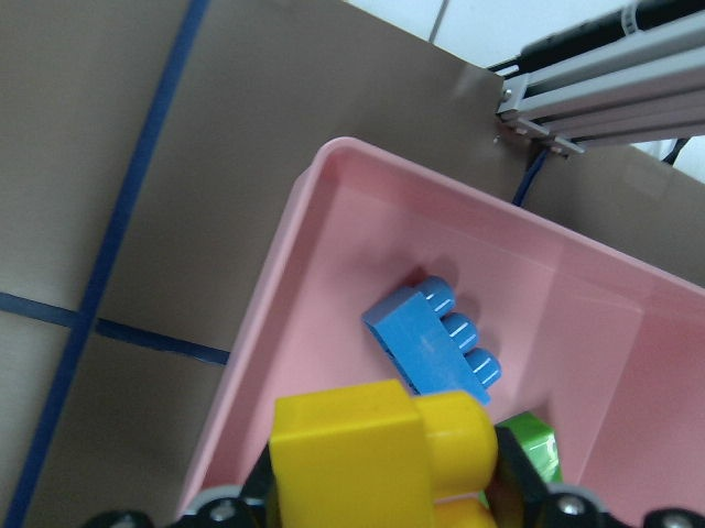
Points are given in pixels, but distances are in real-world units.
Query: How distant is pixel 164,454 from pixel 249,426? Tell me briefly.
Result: About 5.6 cm.
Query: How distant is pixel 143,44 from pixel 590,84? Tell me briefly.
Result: About 24.8 cm.
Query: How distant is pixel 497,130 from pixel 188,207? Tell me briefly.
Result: About 21.4 cm.
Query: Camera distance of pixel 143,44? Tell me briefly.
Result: 29.3 cm or so.
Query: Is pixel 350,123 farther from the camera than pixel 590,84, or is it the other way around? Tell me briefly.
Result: Probably pixel 350,123.
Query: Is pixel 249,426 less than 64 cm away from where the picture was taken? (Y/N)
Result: Y.
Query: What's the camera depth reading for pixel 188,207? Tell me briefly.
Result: Maybe 31.0 cm.
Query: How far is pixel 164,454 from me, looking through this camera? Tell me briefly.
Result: Somewhere near 32.6 cm.
